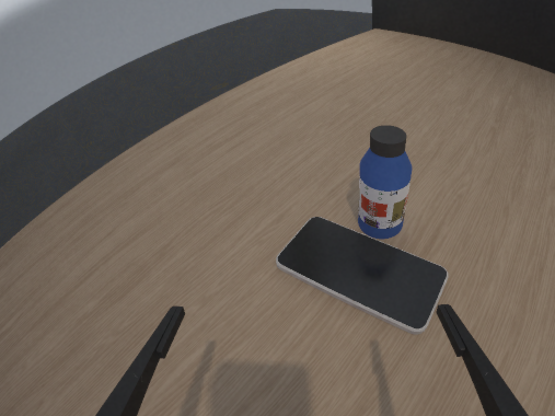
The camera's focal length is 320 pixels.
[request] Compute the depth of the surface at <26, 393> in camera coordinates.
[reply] About 21.5cm
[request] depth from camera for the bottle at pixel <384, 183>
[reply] About 25.1cm
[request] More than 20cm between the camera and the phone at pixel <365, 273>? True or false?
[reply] True
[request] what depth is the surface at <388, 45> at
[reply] About 76.1cm
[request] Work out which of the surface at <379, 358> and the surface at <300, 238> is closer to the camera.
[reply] The surface at <379, 358>
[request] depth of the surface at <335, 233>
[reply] About 30.1cm
